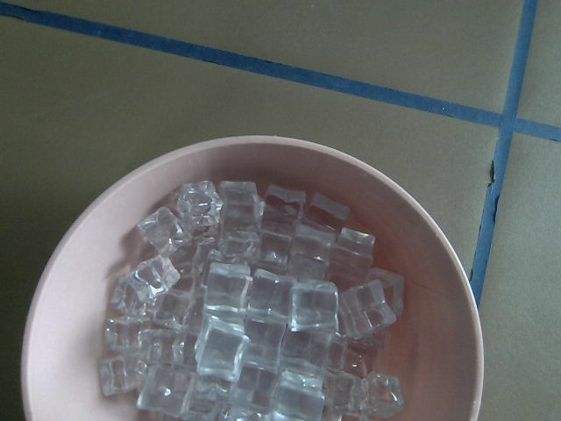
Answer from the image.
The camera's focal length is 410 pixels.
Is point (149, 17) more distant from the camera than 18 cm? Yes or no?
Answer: yes
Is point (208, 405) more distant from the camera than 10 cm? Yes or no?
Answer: yes
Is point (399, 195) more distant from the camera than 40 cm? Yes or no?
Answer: no
